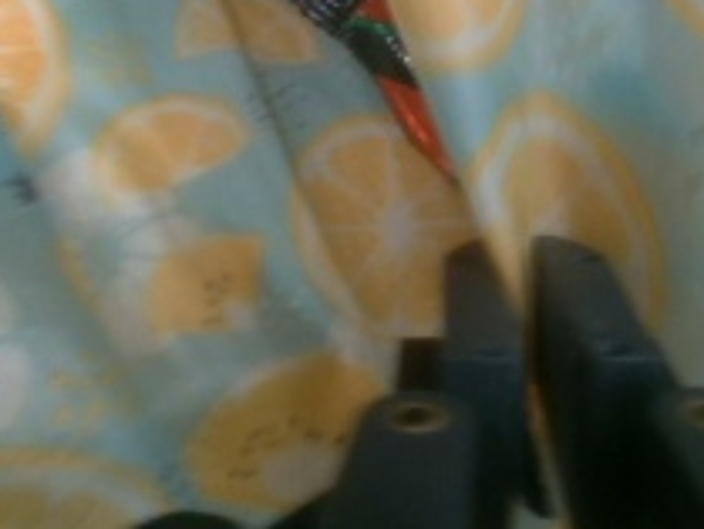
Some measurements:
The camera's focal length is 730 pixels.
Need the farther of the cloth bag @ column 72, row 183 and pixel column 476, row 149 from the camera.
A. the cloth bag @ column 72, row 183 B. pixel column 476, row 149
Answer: A.
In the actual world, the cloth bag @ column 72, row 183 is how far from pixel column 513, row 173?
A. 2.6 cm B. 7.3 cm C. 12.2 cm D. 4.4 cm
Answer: B.
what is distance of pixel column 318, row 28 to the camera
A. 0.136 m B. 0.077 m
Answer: A.
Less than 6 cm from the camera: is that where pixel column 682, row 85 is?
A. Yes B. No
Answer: B.
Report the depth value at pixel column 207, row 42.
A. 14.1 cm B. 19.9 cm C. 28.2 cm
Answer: A.
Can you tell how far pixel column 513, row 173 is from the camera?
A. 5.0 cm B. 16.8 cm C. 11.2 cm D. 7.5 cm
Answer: C.
